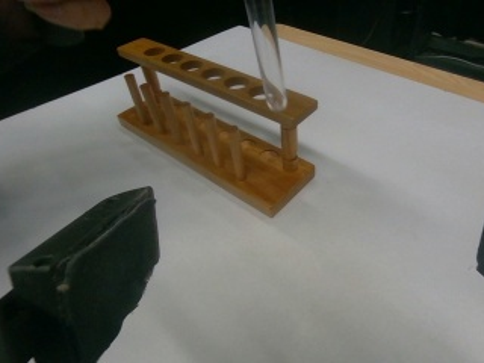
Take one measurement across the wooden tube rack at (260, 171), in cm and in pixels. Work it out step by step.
Real span: about 20.7 cm
Edge pixels: (132, 99), (313, 165)
Span in the image = sqrt((313 - 132)^2 + (165 - 99)^2) = 193 px
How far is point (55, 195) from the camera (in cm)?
31.8
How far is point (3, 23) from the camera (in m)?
0.182
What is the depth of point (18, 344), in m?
0.054
